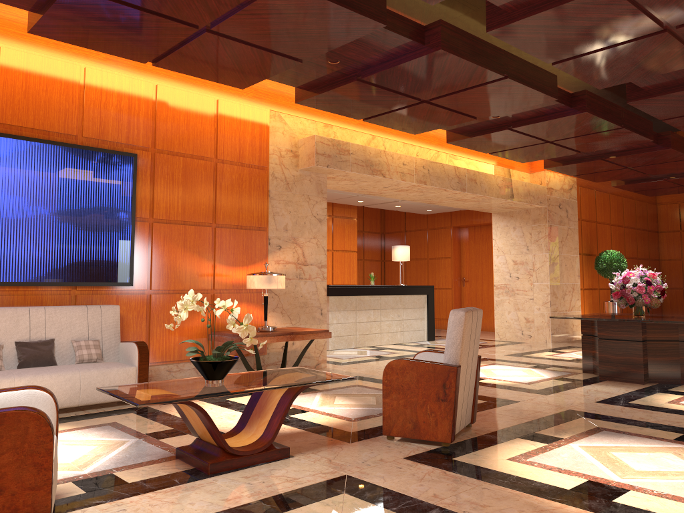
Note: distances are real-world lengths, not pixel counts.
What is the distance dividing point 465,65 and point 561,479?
12.7ft

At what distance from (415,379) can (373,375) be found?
3.39m

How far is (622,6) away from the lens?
4570 millimetres

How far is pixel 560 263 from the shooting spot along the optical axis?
40.3 ft

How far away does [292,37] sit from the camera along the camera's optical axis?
515 cm

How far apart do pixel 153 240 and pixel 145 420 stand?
2.27 metres

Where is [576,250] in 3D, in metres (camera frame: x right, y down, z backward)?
(5.08, 0.37, -12.80)

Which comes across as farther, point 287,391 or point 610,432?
point 610,432

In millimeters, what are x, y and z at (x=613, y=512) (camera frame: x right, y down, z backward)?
(1357, 1399, -2959)

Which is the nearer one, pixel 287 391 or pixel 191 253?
pixel 287 391

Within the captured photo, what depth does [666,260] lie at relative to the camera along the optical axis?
16744mm

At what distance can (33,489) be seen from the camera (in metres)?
2.52

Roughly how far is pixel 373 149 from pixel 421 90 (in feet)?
7.35

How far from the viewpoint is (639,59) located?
565 cm

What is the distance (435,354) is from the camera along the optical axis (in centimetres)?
484

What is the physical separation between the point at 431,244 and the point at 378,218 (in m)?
1.97

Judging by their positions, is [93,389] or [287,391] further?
[93,389]

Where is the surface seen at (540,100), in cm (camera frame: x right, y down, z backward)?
(230, -154, -689)

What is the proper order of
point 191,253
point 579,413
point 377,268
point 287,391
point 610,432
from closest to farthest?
point 287,391, point 610,432, point 579,413, point 191,253, point 377,268

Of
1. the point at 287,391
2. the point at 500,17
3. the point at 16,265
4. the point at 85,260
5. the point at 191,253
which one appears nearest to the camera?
the point at 287,391

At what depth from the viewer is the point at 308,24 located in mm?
4887

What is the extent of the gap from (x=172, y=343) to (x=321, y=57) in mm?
3559

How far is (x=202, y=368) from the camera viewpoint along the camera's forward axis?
12.6ft
